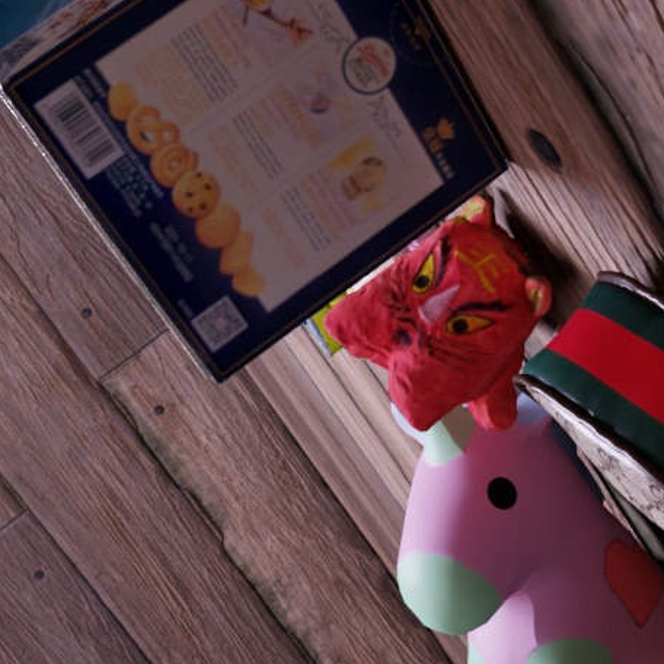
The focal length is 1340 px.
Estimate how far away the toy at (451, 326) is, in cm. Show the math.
Edge pixels: (391, 401), (549, 282)
Real span: about 8.9 cm
Span in the image = sqrt((549 - 391)^2 + (401 - 282)^2) = 198 px
Distance = focal length * real span / span in the image = 1340 * 8.9 / 198 = 60.2 cm
